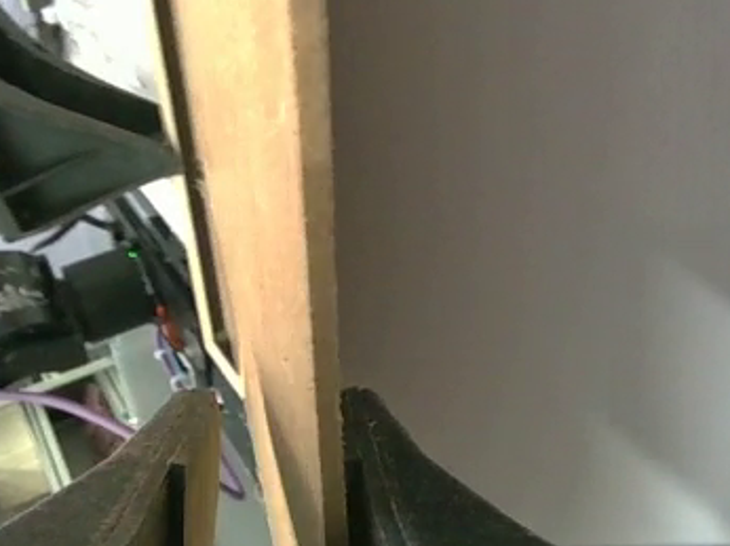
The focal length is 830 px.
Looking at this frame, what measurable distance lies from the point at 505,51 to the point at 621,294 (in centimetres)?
6.1

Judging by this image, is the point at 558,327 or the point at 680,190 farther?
the point at 558,327

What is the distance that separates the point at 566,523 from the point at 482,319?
0.213 ft

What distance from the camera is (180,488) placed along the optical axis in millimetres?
99

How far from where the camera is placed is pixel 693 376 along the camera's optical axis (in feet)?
0.589

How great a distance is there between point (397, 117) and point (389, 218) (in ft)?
0.125

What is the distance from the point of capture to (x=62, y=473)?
2.624 m

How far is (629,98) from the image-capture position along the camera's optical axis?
0.551ft

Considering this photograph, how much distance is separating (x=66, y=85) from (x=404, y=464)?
1.181 ft

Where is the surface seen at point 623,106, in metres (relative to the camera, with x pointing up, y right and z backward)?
(0.033, 0.051, -0.170)

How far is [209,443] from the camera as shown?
12.8 cm

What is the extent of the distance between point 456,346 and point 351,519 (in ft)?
0.529

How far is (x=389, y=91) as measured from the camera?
0.245m

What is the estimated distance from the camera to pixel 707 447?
182mm

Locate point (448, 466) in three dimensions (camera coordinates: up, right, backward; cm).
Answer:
(-7.0, 3.0, -30.0)

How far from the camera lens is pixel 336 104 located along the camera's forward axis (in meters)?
0.276

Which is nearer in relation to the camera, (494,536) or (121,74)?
(494,536)

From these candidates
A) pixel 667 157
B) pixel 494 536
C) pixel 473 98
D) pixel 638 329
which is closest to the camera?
pixel 494 536

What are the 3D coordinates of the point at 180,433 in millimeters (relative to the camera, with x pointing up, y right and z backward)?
(-22, -26, -113)

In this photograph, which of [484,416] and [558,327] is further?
[484,416]

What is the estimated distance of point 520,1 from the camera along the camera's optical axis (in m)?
0.184

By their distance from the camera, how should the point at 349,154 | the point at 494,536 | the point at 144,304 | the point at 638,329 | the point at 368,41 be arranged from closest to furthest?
the point at 494,536 → the point at 638,329 → the point at 368,41 → the point at 349,154 → the point at 144,304
